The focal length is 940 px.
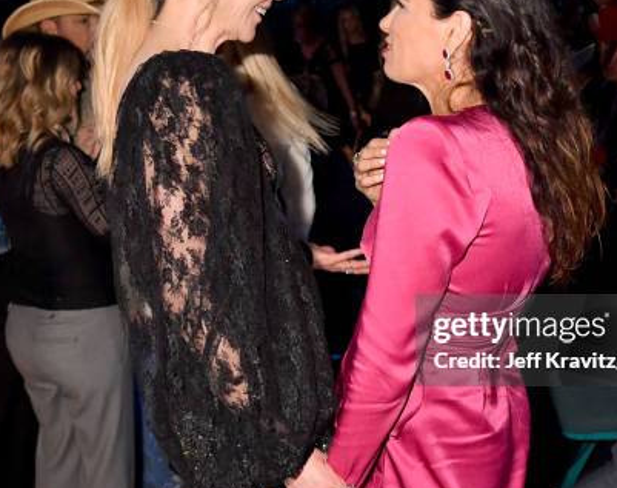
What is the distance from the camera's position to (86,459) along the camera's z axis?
2.93m

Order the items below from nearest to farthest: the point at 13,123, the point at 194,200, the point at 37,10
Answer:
the point at 194,200, the point at 13,123, the point at 37,10

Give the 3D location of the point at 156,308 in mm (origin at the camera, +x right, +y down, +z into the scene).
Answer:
(-241, 102, 1499)

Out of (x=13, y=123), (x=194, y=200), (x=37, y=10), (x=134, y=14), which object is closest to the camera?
(x=194, y=200)

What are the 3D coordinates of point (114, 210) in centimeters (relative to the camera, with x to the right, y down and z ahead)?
(-31, -6, 153)

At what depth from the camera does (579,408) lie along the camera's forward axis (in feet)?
10.0

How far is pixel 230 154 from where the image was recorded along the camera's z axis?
4.78ft

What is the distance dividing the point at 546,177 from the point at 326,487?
638mm

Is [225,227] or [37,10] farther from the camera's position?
[37,10]

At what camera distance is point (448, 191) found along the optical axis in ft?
4.86

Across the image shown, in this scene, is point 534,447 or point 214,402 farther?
point 534,447

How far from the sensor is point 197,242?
1444 millimetres

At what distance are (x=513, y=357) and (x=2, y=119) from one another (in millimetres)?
1708

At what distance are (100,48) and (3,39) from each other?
1238mm

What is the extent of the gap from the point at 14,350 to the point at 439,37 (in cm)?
181

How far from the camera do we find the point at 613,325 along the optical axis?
4753 millimetres

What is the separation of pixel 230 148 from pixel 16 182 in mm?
1481

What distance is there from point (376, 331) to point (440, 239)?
184 mm

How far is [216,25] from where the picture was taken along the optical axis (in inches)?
65.6

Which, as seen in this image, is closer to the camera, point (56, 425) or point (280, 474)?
point (280, 474)

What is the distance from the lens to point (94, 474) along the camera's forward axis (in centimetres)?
293

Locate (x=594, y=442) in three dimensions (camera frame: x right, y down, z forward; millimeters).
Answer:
(971, 673, 3185)

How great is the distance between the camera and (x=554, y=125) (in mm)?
1645
